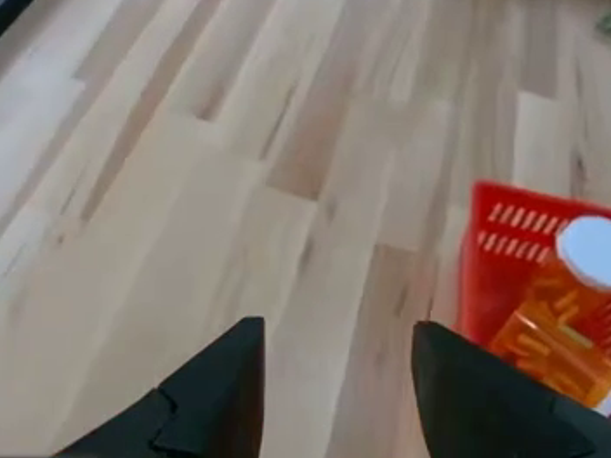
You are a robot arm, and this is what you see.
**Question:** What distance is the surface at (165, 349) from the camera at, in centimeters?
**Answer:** 31.3 centimeters

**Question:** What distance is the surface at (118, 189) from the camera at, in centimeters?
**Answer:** 36.9 centimeters

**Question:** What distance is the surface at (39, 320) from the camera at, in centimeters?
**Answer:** 31.2 centimeters

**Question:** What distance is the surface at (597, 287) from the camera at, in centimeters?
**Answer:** 29.6 centimeters

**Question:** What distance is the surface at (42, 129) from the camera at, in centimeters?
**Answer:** 39.0 centimeters

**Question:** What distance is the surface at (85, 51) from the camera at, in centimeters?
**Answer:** 43.8 centimeters

